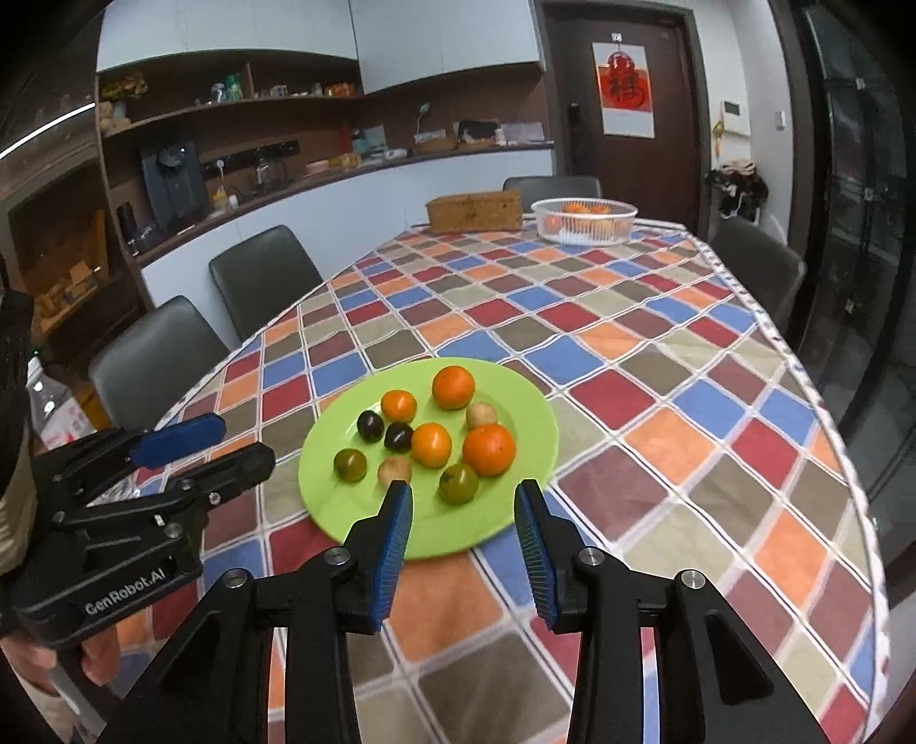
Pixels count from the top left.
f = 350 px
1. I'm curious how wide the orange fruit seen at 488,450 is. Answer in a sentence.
The width of the orange fruit seen at 488,450 is 4 centimeters.
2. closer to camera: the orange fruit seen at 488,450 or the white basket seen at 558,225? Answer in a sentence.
From the camera's viewpoint, the closer of the orange fruit seen at 488,450 and the white basket seen at 558,225 is the orange fruit.
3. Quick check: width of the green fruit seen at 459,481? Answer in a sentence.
A grasp on the green fruit seen at 459,481 requires a jaw opening of about 3 centimeters.
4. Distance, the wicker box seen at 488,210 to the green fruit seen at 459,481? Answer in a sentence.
Going straight from the wicker box seen at 488,210 to the green fruit seen at 459,481 covers 82 centimeters.
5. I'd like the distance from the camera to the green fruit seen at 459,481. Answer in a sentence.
The green fruit seen at 459,481 sits 24 centimeters from the camera.
